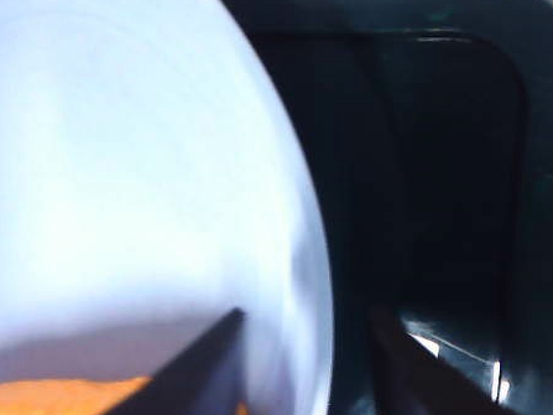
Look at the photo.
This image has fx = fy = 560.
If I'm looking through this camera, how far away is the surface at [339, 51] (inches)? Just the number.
5.1
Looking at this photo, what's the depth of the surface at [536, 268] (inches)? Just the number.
4.6
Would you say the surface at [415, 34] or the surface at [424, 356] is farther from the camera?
surface at [415, 34]
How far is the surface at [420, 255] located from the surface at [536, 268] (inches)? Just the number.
1.0
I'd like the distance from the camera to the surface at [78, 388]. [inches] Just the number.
5.6
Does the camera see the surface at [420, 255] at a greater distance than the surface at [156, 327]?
nope
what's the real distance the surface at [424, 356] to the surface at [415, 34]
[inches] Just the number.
2.7
